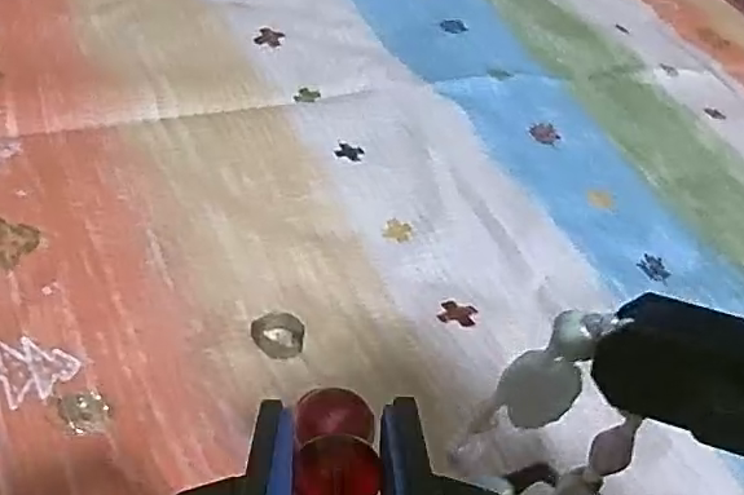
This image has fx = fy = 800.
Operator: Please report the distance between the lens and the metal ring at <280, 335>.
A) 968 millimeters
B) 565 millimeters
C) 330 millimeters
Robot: C
